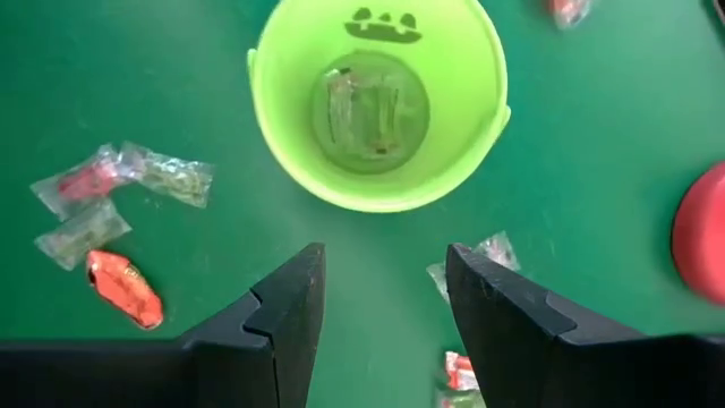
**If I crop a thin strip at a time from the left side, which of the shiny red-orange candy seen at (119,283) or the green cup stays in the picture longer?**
the green cup

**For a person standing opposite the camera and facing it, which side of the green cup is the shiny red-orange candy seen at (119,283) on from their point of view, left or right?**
right

